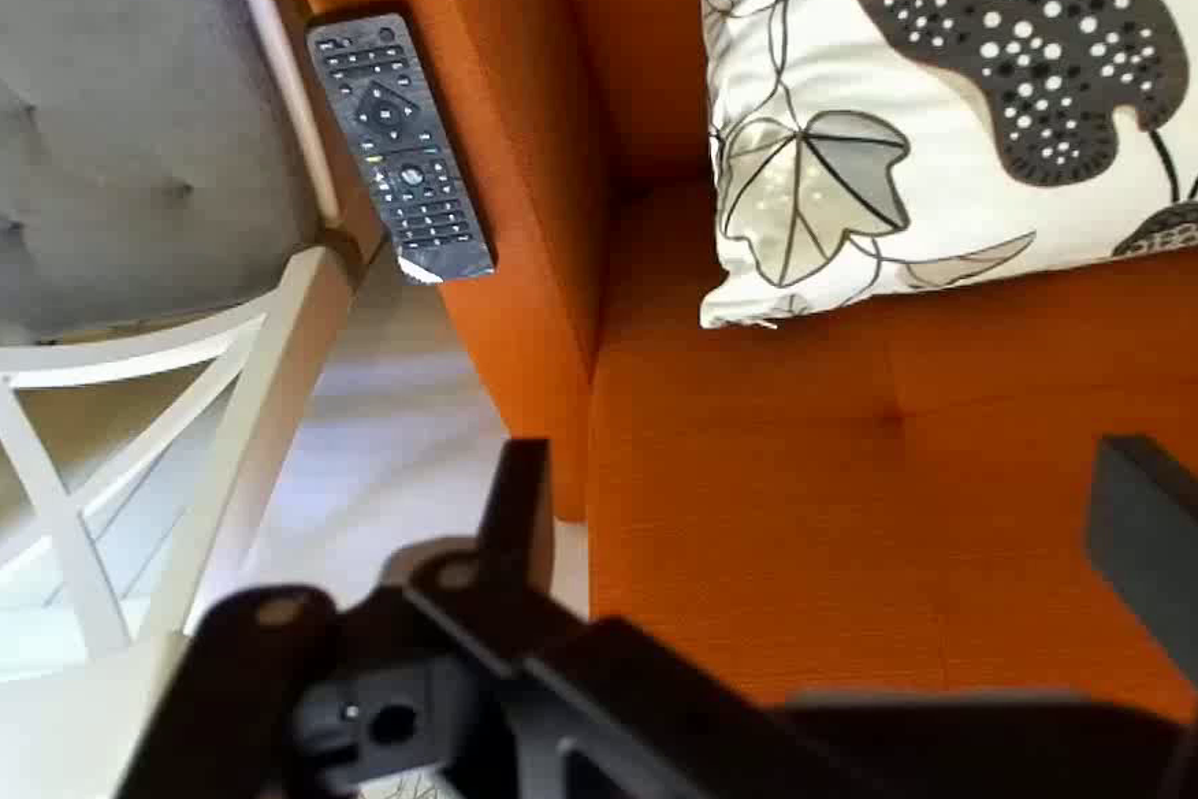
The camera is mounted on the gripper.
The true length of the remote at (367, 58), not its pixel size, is 15.4 centimetres.
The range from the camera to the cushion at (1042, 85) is 48.1 centimetres.
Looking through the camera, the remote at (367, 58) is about 49.2 centimetres away.
